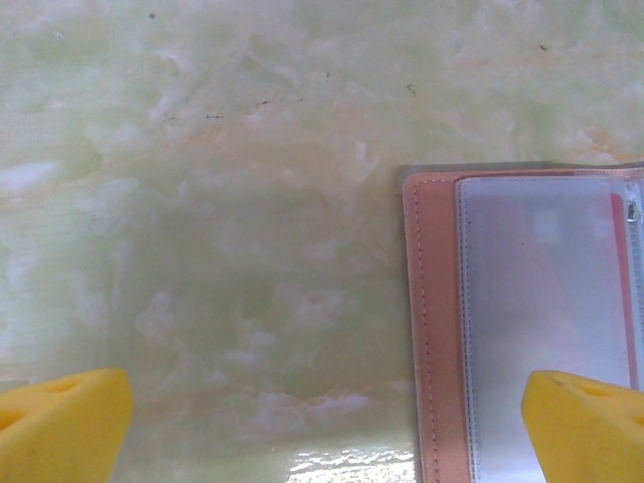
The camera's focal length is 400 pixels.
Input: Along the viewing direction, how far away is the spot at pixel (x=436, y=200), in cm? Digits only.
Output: 13.2
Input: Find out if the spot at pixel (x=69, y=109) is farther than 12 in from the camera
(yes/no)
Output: no
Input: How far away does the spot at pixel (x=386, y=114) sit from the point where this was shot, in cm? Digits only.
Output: 13.5
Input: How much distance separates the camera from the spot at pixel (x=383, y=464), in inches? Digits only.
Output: 4.9
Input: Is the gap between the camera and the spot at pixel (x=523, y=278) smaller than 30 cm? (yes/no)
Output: yes
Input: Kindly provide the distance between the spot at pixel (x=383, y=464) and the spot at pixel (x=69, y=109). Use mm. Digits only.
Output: 151
